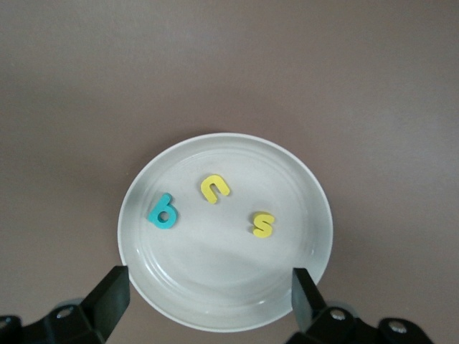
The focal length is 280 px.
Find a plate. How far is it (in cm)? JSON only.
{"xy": [216, 277], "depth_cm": 28.6}
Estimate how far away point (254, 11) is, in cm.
23.9
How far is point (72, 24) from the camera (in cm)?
23.8
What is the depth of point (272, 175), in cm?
26.1
